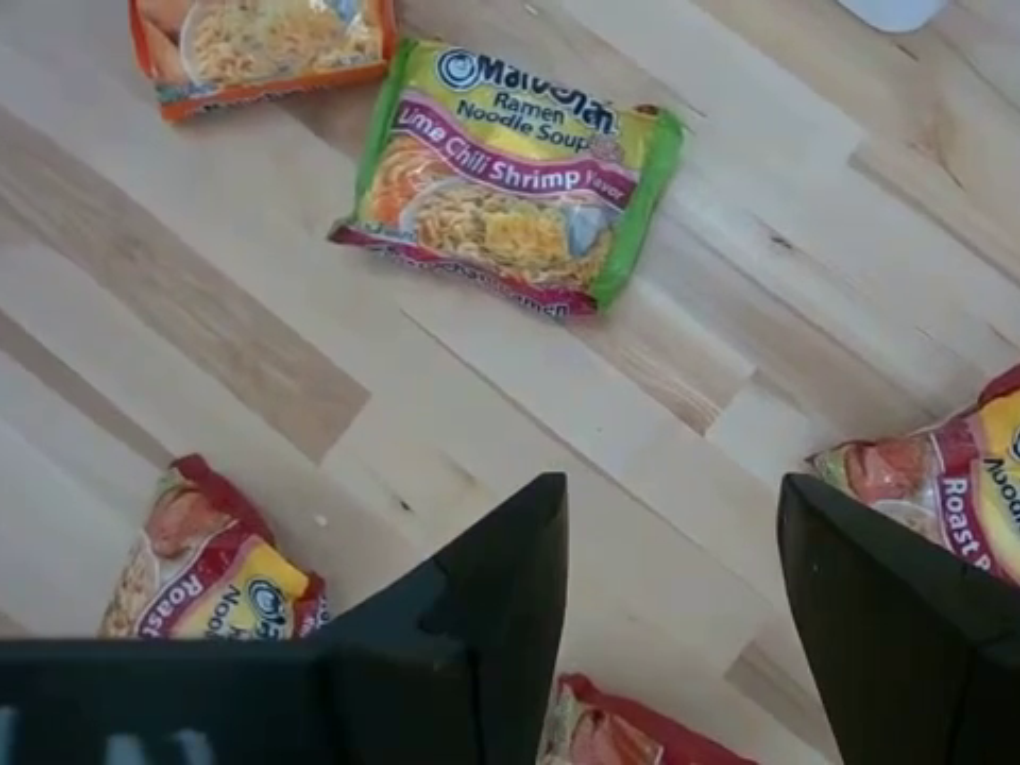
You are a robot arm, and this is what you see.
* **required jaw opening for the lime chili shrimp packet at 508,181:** 104 mm.
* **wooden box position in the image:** Not in view.
